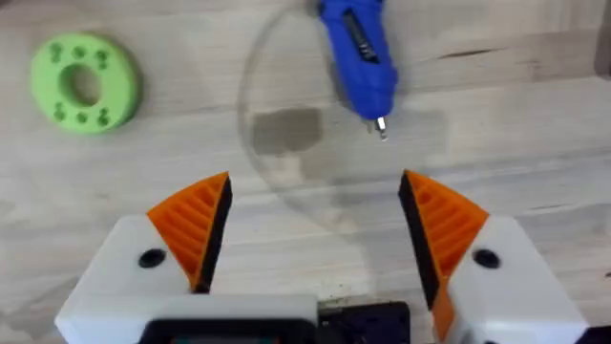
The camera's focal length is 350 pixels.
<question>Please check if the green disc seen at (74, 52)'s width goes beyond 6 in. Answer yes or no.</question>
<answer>no</answer>
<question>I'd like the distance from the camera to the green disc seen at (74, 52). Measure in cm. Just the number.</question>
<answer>30.5</answer>
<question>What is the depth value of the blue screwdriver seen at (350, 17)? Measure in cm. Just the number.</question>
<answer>28.1</answer>
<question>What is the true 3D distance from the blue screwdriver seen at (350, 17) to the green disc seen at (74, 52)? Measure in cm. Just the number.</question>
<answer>24.0</answer>
